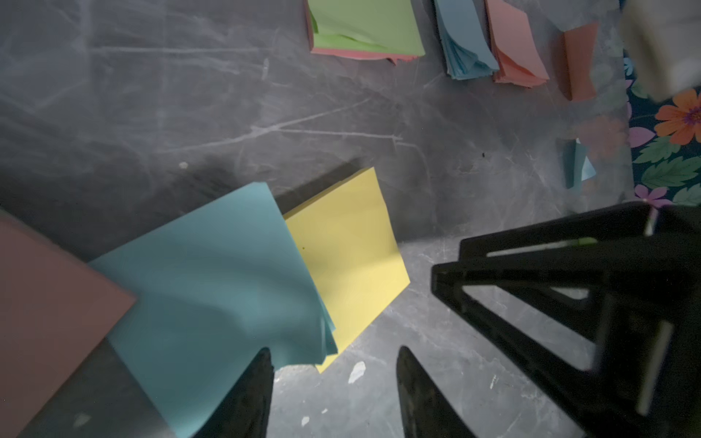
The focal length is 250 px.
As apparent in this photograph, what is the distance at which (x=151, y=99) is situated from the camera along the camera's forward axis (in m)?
0.098

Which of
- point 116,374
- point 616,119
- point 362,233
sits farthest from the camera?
point 616,119

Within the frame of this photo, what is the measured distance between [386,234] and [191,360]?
10.7 cm

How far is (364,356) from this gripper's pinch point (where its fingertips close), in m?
0.055

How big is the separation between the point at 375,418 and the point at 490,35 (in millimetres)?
303

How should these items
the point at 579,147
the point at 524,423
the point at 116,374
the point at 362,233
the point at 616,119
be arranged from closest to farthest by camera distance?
the point at 116,374 → the point at 362,233 → the point at 524,423 → the point at 579,147 → the point at 616,119

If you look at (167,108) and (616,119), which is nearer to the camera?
(167,108)

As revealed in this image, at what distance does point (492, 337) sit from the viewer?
3.83 inches

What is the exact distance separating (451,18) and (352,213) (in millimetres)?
172

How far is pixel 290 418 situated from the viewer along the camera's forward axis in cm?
12.0

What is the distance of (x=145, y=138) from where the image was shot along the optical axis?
97mm

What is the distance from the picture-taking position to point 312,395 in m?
0.126

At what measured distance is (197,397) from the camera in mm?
98

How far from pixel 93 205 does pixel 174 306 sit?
4.5 centimetres

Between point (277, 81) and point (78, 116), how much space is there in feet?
0.258

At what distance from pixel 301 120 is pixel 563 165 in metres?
0.334

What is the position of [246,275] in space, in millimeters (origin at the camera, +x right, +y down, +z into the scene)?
(-38, 21, 101)

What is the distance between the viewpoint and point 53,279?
79mm

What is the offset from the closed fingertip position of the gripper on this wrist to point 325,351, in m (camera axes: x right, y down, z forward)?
(-0.006, 0.005, 0.015)

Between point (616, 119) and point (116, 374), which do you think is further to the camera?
point (616, 119)

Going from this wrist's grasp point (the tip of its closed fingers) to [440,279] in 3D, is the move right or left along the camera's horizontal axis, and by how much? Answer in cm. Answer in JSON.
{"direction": "right", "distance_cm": 4.8}

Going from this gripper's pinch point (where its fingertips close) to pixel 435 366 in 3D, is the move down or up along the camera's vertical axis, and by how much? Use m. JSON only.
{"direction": "down", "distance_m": 0.045}

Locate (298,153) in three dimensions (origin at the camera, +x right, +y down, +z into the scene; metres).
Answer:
(-0.021, -0.033, 0.128)

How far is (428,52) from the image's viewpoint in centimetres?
18.3

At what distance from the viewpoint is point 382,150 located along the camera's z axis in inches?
6.14

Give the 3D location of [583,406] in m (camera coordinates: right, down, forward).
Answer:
(0.075, 0.053, 0.074)
